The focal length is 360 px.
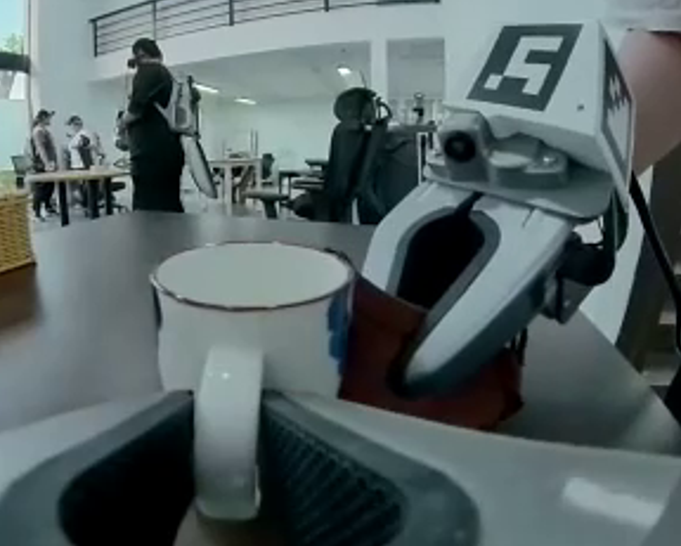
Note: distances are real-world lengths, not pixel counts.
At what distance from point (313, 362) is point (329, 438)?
3.9 cm

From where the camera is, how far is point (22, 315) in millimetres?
234

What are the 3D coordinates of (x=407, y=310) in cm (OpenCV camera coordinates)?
(2.9, 1.6, 16.0)

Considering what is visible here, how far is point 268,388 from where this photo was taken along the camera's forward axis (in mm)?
110

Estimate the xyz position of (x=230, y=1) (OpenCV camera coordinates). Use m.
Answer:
(-1.299, -3.815, 3.939)

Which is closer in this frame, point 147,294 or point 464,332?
point 464,332

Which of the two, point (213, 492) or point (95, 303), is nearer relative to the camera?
point (213, 492)

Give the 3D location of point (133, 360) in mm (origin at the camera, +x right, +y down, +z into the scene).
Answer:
(-137, 66, 217)

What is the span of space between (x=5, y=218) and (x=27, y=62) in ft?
20.071

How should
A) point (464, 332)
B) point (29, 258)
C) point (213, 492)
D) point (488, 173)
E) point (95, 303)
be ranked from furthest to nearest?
point (29, 258) → point (95, 303) → point (488, 173) → point (464, 332) → point (213, 492)

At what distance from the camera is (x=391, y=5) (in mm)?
3819

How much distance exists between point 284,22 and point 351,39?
93.7cm

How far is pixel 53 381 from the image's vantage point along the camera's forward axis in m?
0.174

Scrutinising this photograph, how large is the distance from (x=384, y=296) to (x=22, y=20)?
6688mm

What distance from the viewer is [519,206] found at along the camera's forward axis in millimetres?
174

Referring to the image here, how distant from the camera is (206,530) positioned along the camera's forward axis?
12.3 cm

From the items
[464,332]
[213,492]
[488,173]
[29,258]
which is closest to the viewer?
[213,492]

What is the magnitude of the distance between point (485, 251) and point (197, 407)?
137mm

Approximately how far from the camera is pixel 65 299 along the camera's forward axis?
27.8 centimetres

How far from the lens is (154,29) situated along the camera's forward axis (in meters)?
4.151

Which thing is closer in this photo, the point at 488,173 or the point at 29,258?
the point at 488,173

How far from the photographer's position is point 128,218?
0.654 metres
